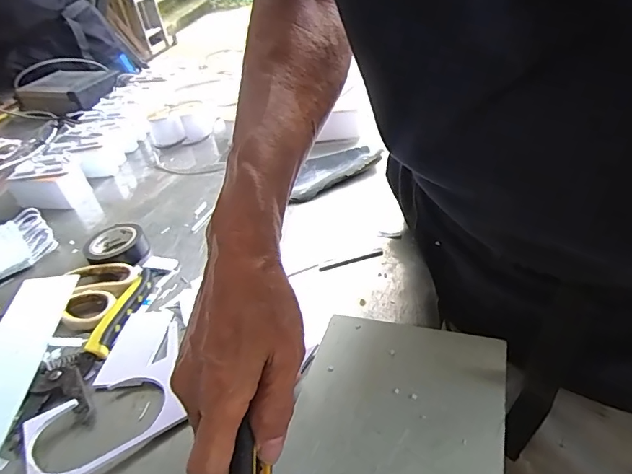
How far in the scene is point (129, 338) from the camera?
39.7cm

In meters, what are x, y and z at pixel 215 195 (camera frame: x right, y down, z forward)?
(-0.125, -0.051, 0.573)

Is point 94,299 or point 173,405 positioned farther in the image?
point 94,299

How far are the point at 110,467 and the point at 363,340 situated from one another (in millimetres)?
191

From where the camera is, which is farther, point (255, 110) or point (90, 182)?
point (90, 182)

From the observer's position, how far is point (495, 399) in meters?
0.296

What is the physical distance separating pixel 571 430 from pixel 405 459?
0.507 ft

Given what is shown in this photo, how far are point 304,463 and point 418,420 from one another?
7.8 cm

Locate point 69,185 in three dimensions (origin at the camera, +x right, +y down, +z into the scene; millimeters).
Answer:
(-309, -65, 590)

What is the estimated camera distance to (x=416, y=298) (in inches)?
15.28

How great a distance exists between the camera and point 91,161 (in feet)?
2.081

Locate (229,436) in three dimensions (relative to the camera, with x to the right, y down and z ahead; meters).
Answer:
(-0.045, 0.106, 0.244)

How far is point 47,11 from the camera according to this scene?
1057 mm

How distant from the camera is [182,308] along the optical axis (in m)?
0.414

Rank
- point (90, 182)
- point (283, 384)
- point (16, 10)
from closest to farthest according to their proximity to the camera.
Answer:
point (283, 384) < point (90, 182) < point (16, 10)

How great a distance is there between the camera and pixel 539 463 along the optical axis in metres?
0.360

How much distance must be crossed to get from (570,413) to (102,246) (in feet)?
1.546

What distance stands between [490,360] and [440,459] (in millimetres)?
83

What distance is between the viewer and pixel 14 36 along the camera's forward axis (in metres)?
1.013

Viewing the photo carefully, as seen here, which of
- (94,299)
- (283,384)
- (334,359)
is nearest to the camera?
(283,384)

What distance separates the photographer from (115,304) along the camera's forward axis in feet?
1.376

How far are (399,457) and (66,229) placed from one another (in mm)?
467

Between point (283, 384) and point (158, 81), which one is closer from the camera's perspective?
point (283, 384)
